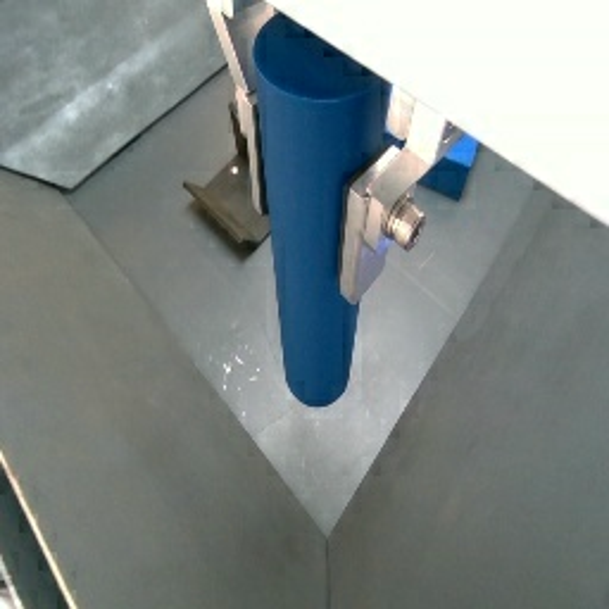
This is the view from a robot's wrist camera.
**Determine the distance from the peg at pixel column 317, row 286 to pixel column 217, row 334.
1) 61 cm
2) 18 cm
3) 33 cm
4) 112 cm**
3) 33 cm

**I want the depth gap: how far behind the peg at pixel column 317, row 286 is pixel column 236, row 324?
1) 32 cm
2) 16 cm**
1) 32 cm

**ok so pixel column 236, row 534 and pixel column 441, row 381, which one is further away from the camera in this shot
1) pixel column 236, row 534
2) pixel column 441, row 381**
2) pixel column 441, row 381

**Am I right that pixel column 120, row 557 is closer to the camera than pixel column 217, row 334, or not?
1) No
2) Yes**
2) Yes

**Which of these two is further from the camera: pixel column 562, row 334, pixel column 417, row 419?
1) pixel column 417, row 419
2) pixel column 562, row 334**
1) pixel column 417, row 419

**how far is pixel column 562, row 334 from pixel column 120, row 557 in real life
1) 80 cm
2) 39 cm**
2) 39 cm

